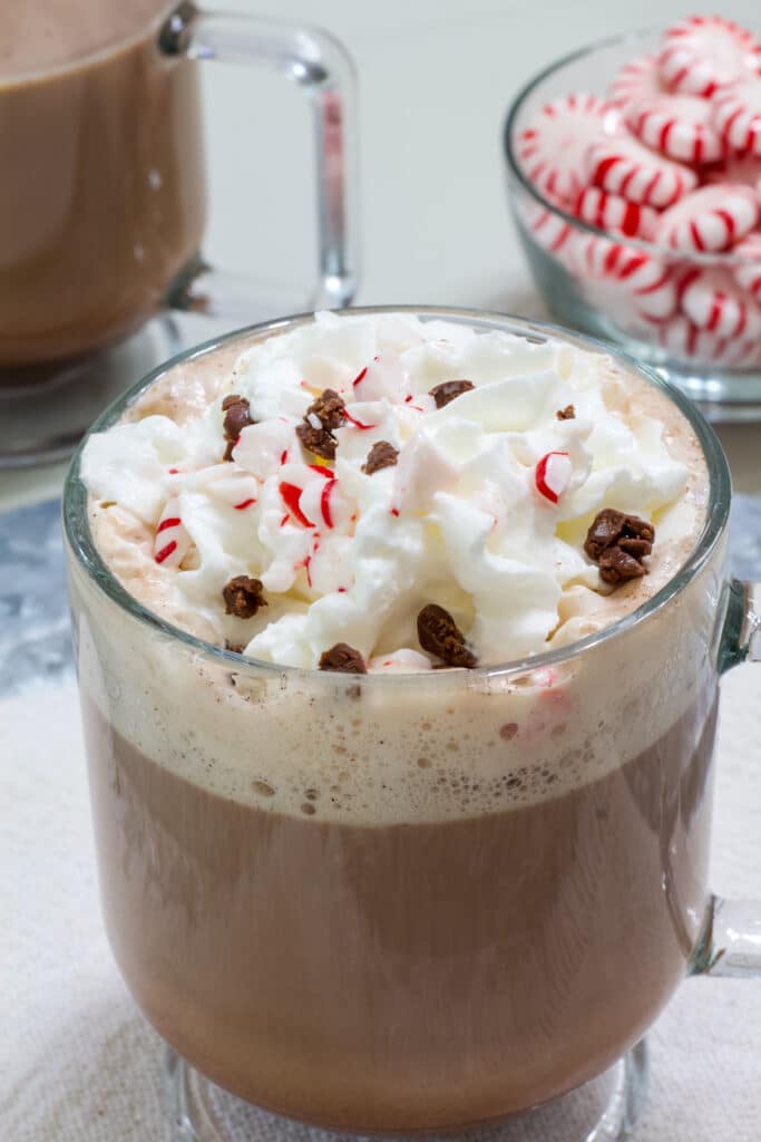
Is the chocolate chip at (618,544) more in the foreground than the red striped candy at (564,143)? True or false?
True

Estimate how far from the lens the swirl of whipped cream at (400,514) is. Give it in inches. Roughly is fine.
12 inches

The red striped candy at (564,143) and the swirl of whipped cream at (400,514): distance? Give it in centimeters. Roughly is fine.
25 centimeters

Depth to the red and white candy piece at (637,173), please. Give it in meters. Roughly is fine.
0.51 meters

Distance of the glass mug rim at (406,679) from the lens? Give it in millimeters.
286 millimeters

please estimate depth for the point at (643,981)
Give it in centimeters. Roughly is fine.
32 centimeters

